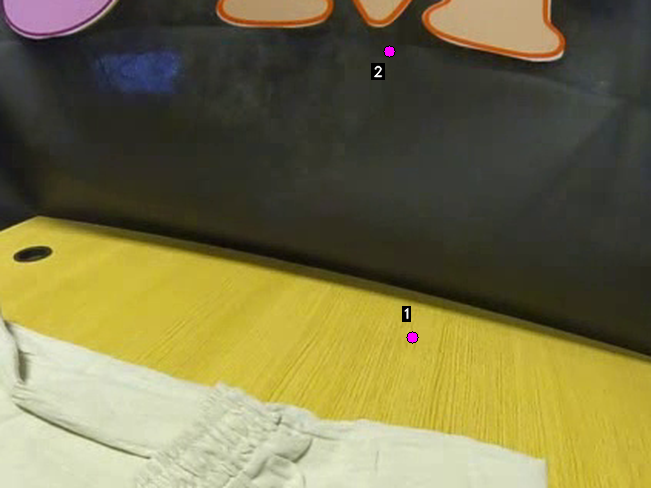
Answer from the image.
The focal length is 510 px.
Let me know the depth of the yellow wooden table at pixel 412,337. 51.5 centimetres.
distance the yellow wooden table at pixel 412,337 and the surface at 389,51 35.8 centimetres.
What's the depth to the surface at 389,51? 50.2 centimetres.
